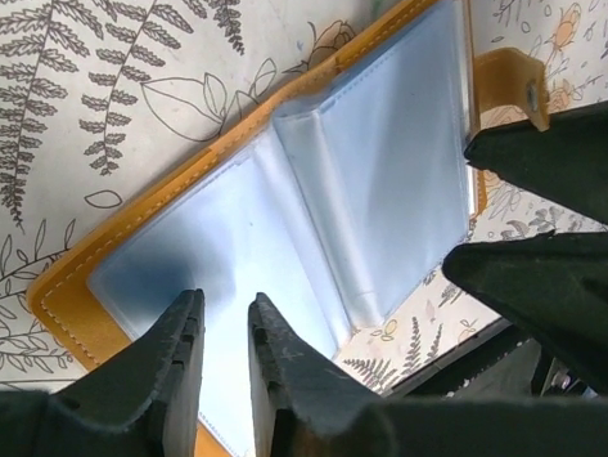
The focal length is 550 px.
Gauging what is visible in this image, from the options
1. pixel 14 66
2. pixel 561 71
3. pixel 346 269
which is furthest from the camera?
pixel 561 71

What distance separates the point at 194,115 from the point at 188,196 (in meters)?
0.020

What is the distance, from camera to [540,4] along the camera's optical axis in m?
0.226

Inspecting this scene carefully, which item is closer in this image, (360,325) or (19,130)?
(19,130)

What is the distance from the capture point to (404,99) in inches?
6.68

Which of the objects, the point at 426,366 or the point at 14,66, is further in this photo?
the point at 426,366

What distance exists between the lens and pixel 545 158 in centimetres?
20.0

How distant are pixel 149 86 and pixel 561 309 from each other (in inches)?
4.72

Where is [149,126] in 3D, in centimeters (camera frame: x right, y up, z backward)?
(-3.6, 2.4, -12.6)

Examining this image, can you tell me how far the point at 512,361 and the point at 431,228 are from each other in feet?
0.628

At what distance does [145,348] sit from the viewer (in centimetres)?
9.7

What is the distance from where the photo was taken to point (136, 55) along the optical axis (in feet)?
0.387

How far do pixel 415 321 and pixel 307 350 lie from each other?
16.3 centimetres

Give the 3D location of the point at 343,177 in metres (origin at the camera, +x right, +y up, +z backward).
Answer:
(0.011, 0.015, -0.160)

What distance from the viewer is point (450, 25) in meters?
0.173

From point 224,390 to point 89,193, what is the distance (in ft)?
0.255

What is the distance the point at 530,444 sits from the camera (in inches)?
1.33

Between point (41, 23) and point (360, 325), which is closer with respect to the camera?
point (41, 23)

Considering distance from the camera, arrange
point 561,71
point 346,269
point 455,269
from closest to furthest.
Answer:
point 455,269 → point 346,269 → point 561,71

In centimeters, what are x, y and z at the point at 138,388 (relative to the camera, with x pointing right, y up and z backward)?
(-2.4, -2.3, -7.8)

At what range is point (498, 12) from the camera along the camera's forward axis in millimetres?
208

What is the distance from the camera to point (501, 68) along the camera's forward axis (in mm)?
200

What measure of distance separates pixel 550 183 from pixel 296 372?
150 millimetres
